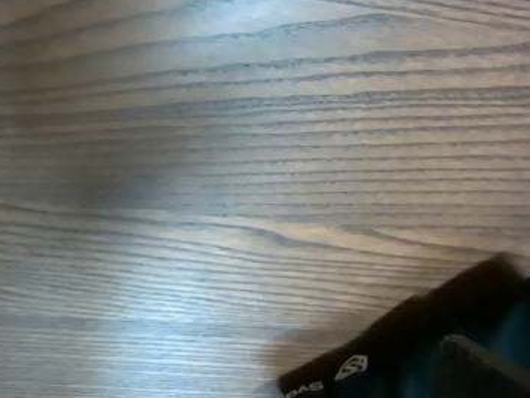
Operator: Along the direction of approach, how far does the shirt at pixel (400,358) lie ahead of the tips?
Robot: 15.1 cm.
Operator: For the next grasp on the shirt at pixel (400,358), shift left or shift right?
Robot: I'd say right.
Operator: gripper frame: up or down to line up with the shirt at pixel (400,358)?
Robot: Move down.
